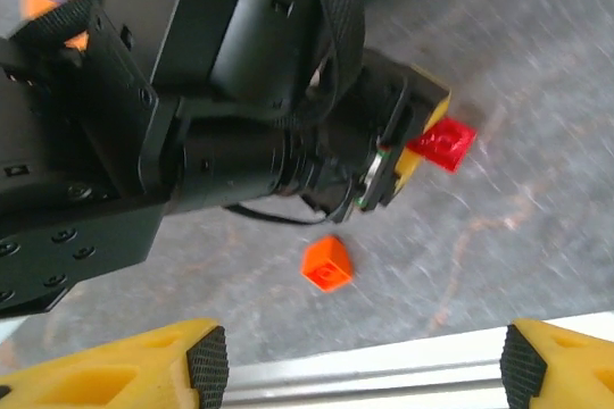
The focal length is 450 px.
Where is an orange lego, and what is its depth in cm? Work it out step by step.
Position in the image: (325, 266)
Endpoints: (315, 243), (337, 288)
Size in pixels = √((337 − 315)² + (288 − 243)²) = 50 px
Physical size ≈ 4.4 cm
Depth = focal length × physical size ÷ size in pixels = 450 × 4.4 ÷ 50 = 39.6 cm
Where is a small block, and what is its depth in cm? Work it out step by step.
Position in the image: (444, 145)
Endpoints: (431, 161), (453, 119)
Size in pixels = √((453 − 431)² + (161 − 119)²) = 47 px
Physical size ≈ 3.3 cm
Depth = focal length × physical size ÷ size in pixels = 450 × 3.3 ÷ 47 = 31.6 cm
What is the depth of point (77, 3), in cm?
15.6
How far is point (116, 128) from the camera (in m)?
0.148
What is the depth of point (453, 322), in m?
0.350
